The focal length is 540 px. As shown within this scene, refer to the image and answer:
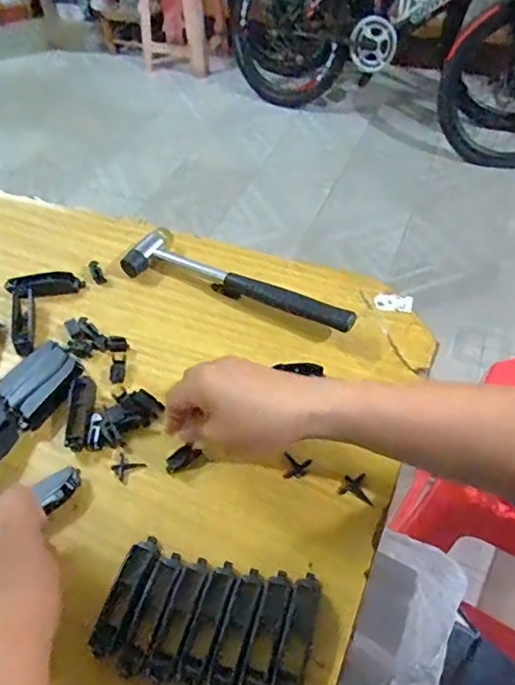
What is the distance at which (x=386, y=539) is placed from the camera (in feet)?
1.594

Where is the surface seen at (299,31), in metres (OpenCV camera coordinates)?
(0.172, -1.289, 2.280)

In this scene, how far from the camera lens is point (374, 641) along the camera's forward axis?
0.531 meters

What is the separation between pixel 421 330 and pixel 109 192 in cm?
181.5

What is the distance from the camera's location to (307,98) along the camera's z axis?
2432 millimetres

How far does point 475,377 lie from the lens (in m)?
1.341

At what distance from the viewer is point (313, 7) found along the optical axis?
2.255 metres

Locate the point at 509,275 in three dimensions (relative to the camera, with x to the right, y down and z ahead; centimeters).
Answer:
(72.4, -19.2, 155.7)

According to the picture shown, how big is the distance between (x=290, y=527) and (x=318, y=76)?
242.3 cm

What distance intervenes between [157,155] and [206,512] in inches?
79.45

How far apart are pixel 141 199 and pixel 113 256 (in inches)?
58.61

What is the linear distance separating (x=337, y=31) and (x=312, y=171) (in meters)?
0.643

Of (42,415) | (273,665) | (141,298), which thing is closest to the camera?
(273,665)

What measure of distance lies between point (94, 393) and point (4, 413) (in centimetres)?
7.2

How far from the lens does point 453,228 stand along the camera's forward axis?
1.687 meters

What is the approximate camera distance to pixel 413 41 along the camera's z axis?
217.8 centimetres

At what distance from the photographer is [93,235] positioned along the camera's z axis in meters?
0.605

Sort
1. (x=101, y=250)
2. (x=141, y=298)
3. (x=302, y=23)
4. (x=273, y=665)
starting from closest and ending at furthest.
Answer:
(x=273, y=665), (x=141, y=298), (x=101, y=250), (x=302, y=23)

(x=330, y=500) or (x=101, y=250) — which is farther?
(x=101, y=250)

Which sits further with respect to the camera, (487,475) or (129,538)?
(129,538)

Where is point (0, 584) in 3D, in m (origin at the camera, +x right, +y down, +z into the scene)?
(-0.139, 0.131, 0.285)

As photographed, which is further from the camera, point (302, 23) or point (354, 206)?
point (302, 23)

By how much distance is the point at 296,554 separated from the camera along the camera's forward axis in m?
0.357
